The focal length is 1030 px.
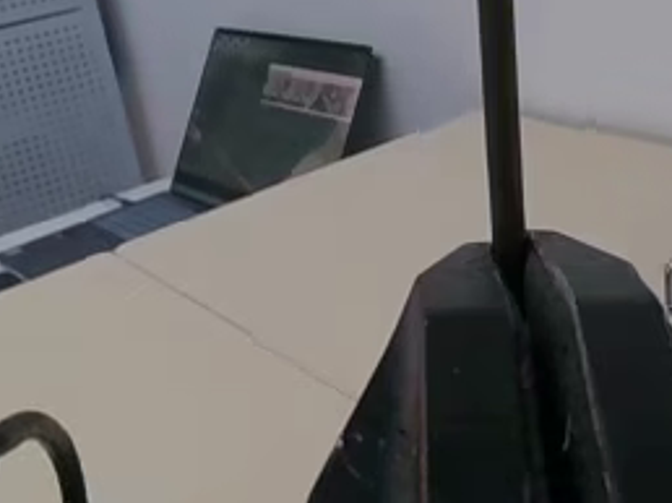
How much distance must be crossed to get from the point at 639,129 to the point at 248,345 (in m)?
0.39

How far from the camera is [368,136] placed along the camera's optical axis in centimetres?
116.1

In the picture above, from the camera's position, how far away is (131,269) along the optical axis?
76.5 centimetres

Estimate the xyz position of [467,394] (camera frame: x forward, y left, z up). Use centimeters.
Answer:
(7.0, -0.9, -1.0)

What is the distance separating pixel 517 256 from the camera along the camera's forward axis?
0.09 meters

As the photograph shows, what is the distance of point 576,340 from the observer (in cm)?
7.4

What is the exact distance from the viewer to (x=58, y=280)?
771 millimetres

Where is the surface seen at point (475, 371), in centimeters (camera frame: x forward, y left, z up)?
(7.2, -1.0, -0.8)

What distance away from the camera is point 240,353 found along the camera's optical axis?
60.6 cm

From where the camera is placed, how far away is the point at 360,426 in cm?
7.4

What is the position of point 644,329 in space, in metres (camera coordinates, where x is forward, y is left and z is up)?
(0.074, -0.023, -0.006)

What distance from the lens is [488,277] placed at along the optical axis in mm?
86

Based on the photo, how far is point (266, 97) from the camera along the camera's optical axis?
1257 millimetres

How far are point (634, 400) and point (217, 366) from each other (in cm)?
54.0
